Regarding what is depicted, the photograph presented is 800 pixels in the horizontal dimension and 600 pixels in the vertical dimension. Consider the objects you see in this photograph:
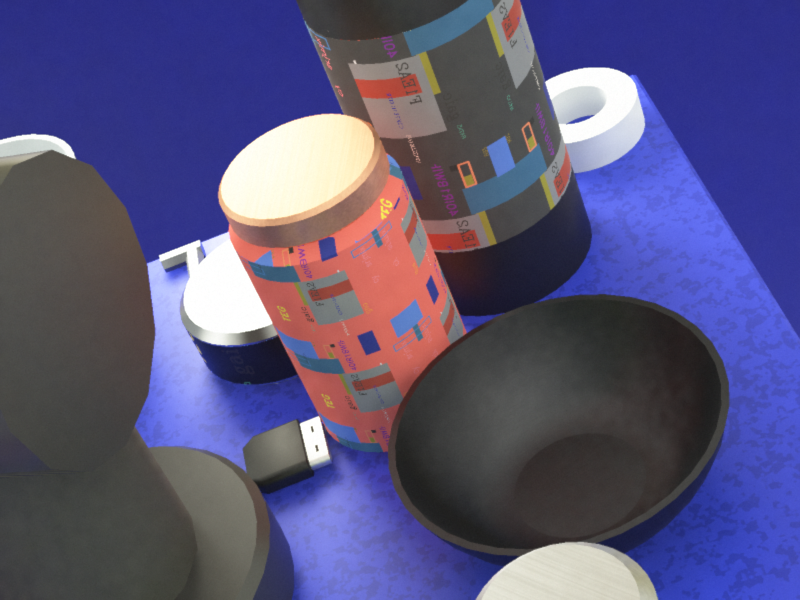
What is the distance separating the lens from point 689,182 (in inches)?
29.36

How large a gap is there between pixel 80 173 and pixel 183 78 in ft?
6.65

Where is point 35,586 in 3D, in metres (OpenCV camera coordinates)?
(-0.132, 0.104, 0.571)

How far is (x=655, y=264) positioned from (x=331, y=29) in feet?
0.61

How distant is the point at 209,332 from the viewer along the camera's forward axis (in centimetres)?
72.2

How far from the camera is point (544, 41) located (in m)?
2.26

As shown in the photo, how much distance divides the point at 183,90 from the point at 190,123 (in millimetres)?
105

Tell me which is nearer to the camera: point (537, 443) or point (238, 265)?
point (537, 443)

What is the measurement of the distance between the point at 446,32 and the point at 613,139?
0.555 ft

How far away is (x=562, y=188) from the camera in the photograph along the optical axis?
70.2 centimetres

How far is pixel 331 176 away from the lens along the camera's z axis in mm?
602

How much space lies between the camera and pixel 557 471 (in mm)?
632

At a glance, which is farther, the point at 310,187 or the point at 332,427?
the point at 332,427

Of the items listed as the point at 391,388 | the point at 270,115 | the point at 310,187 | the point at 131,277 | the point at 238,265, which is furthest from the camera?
the point at 270,115

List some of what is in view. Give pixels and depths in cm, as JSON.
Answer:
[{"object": "plug", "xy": [287, 454], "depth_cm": 68.2}]

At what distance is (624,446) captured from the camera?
0.63 metres

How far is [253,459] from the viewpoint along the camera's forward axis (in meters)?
0.69

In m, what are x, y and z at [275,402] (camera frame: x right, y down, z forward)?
(-0.057, 0.047, 0.725)
